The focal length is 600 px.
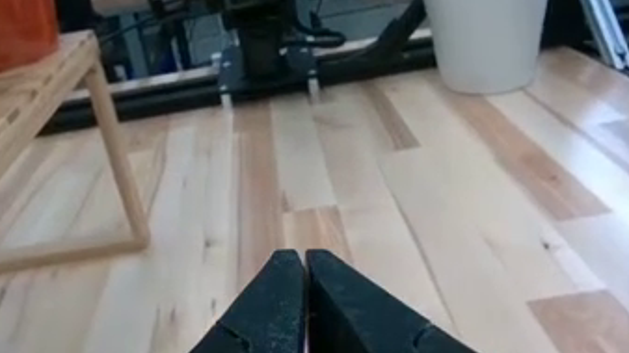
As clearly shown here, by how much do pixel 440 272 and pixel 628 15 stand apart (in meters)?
0.608

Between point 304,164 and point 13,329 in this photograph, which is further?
point 304,164

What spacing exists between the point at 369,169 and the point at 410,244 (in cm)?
13.5

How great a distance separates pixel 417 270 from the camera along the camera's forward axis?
0.424 m

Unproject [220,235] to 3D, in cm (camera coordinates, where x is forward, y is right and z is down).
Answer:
(49.6, -7.9, 4.9)

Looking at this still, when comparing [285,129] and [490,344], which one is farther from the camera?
[285,129]

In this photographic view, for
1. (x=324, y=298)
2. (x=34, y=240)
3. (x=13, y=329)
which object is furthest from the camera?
(x=34, y=240)

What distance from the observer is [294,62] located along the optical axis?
805mm

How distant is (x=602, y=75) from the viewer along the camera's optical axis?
727 millimetres

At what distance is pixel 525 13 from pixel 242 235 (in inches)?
15.69

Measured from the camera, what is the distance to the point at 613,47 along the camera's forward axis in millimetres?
764

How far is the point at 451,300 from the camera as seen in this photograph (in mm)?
392

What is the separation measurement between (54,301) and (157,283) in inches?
3.07

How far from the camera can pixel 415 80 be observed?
79.8cm

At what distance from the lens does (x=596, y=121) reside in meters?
0.608

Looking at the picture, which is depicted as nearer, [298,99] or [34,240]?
[34,240]

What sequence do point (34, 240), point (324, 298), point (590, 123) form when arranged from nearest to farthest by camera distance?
point (324, 298) → point (34, 240) → point (590, 123)

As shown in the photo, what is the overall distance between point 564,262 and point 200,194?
0.314 meters

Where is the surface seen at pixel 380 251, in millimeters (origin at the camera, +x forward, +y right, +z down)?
(450, 47, 55)

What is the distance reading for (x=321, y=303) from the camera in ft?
0.289

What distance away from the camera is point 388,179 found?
0.550m

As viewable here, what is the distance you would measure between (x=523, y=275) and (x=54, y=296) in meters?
0.334

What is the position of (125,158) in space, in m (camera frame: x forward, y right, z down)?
(0.470, -0.152, -0.014)
